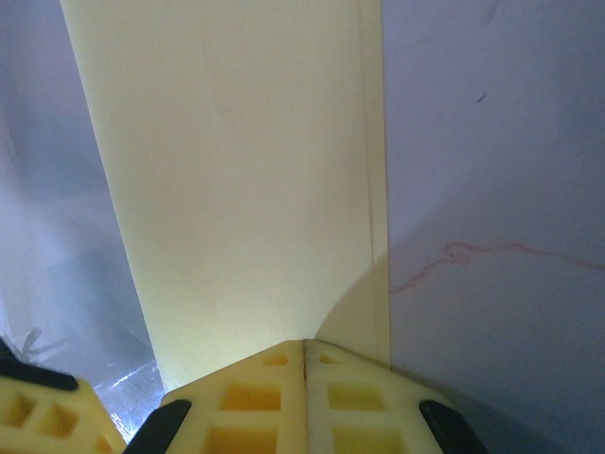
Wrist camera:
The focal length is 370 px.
[INFO] left or right from the fingertips to the yellow paper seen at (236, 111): left
[INFO] forward end effector travel left to the yellow paper (metres): 0.014
[INFO] gripper-frame up/down to the yellow paper (metres): 0.059 up
